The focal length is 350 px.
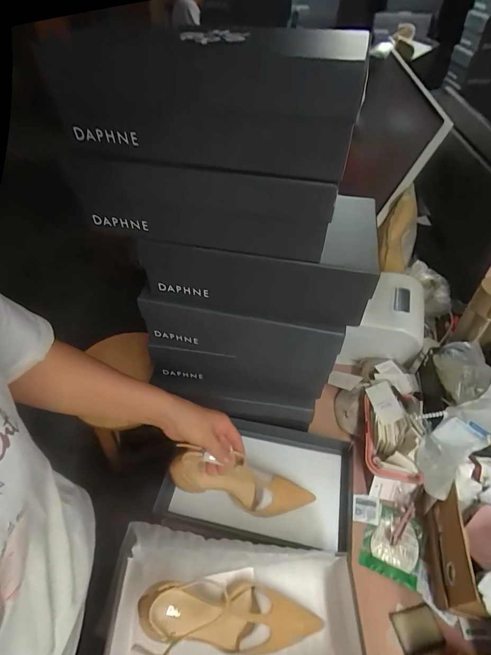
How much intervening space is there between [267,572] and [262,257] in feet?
1.46

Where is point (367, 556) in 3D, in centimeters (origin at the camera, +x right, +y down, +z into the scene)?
(18.4, 34.6, 53.4)

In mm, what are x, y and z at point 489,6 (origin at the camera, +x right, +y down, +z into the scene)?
(974, -1282, 1408)

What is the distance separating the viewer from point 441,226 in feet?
3.74

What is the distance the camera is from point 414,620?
48.3cm

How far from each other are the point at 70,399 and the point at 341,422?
0.48m

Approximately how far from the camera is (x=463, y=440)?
528 mm

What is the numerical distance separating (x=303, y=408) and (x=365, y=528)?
0.21 meters

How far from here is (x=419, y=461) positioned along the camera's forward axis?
20.93 inches

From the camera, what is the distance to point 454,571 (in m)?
0.47

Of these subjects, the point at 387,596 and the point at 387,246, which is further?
the point at 387,246

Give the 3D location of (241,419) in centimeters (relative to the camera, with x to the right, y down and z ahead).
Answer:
(-0.7, 16.9, 64.6)

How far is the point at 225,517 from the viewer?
0.57m

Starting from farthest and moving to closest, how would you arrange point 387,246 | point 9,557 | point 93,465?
point 93,465 > point 387,246 > point 9,557

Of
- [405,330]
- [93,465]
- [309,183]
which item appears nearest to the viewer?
[309,183]

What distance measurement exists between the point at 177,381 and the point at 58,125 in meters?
0.41

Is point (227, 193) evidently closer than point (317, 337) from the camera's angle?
Yes

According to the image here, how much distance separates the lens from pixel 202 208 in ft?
1.29

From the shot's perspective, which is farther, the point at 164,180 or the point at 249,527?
the point at 249,527

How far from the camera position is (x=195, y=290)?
484mm

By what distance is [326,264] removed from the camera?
16.28 inches

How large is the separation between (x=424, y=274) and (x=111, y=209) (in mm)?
711

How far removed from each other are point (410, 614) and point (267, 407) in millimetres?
344
